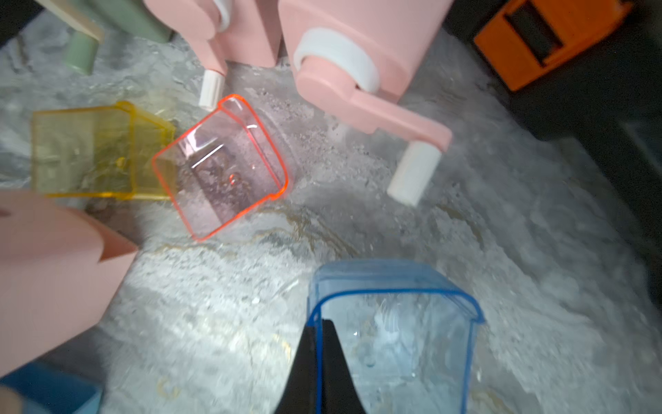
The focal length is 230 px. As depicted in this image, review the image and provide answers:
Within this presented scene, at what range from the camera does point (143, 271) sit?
15.1cm

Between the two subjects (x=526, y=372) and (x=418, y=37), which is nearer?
(x=418, y=37)

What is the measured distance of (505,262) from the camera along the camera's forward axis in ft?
0.489

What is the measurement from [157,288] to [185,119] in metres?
0.105

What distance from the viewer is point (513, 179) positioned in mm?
150

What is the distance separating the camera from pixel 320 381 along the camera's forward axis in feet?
0.231

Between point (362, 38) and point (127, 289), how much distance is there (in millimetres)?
189

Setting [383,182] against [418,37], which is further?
[383,182]

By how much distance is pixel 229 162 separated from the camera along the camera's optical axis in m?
0.152

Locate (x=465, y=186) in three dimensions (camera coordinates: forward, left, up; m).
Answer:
(0.150, -0.094, 0.010)

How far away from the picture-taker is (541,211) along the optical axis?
0.490 ft

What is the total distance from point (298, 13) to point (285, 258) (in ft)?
0.389

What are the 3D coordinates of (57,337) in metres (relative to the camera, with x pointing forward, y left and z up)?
(0.120, 0.137, -0.066)

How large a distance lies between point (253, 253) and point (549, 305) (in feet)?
0.634

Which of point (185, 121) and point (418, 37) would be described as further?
point (185, 121)

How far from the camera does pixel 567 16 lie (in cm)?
9.4

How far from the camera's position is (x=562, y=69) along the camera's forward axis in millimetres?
105
